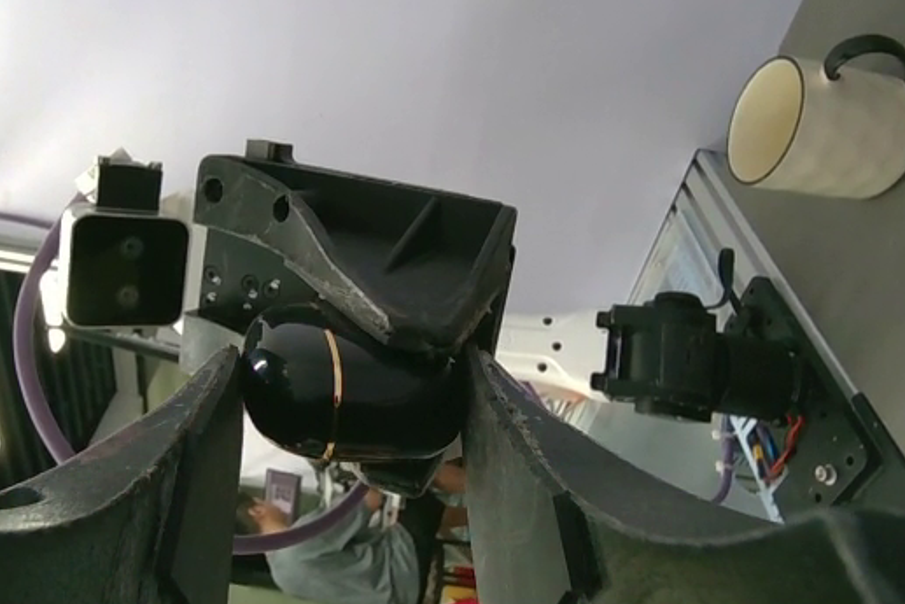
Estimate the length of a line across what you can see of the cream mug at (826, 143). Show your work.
Physical span ≈ 9.4 cm
Edges: (826, 56), (826, 195)
Apparent span = 195 − 56 = 139 px
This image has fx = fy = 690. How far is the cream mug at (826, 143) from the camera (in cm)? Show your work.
Distance = focal length × physical span / apparent span = 690 × 9.4 / 139 = 46.7 cm
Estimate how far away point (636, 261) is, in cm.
84.2
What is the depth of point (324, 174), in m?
0.210
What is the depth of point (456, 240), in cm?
19.5
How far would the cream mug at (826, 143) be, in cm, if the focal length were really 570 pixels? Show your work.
Distance = focal length × physical span / apparent span = 570 × 9.4 / 139 = 38.5 cm
